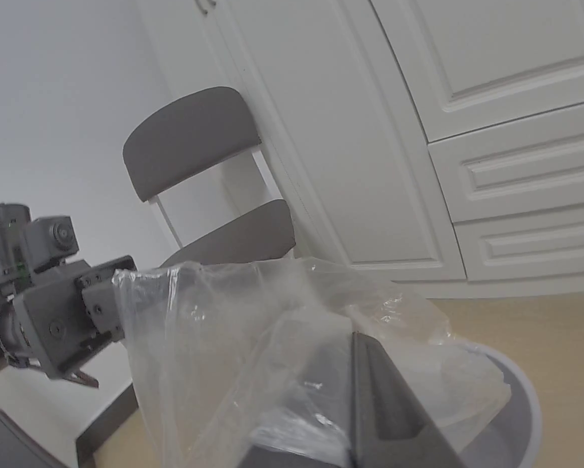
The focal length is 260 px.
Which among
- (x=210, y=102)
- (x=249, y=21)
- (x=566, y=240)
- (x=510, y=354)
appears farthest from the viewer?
(x=210, y=102)

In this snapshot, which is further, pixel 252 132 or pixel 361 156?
pixel 252 132

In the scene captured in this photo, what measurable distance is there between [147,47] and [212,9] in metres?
0.468

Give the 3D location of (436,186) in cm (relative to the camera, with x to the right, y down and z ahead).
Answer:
(29.5, -9.4, 47.4)

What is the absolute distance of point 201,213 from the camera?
118.0cm

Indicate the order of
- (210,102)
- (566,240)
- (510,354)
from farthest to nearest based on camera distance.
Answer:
1. (210,102)
2. (510,354)
3. (566,240)

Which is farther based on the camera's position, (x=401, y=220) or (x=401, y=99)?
(x=401, y=220)

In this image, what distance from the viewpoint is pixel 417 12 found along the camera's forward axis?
311 millimetres

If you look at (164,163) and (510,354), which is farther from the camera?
(164,163)

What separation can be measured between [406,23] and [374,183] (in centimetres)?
34.2

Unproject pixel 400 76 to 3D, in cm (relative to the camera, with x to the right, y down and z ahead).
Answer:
(19.1, -28.8, 39.6)

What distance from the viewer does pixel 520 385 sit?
19.7 centimetres

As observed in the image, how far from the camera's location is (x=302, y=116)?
0.588 m

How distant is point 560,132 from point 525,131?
62 mm

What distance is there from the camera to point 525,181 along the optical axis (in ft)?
1.131

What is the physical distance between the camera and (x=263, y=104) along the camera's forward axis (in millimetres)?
640

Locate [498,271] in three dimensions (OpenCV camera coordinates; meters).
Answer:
(0.468, 0.100, 0.484)

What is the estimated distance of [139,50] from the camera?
83.5 cm

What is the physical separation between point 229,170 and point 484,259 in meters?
0.817

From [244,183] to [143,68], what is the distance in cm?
63.6

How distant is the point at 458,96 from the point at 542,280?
46.0cm

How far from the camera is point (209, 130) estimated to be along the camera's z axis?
655mm

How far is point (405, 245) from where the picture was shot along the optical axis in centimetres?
61.3
